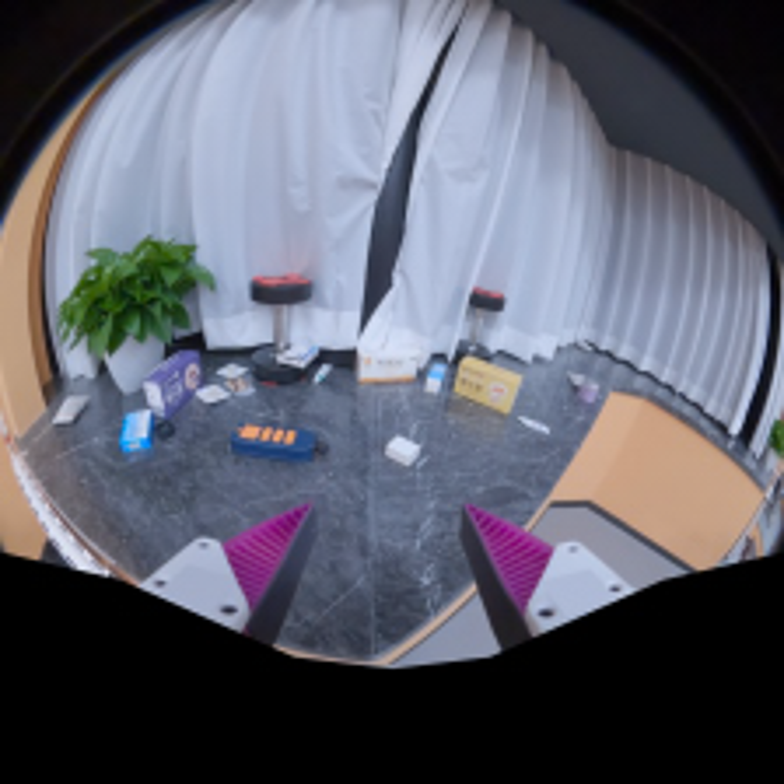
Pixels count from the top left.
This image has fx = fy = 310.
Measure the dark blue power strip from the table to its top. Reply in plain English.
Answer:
It stands 0.04 m high.
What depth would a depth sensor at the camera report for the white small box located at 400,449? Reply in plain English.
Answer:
About 0.58 m from the camera.
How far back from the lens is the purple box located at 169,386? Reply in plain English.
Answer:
0.55 m or so.
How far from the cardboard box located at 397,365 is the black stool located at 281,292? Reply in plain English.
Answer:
They're about 0.38 m apart.
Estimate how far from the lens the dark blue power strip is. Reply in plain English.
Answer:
0.51 m.
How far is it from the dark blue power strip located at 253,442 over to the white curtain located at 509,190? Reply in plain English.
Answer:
approx 1.04 m
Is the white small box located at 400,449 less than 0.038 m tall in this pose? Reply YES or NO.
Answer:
YES
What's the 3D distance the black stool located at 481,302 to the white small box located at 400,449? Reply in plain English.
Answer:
Close to 0.61 m.
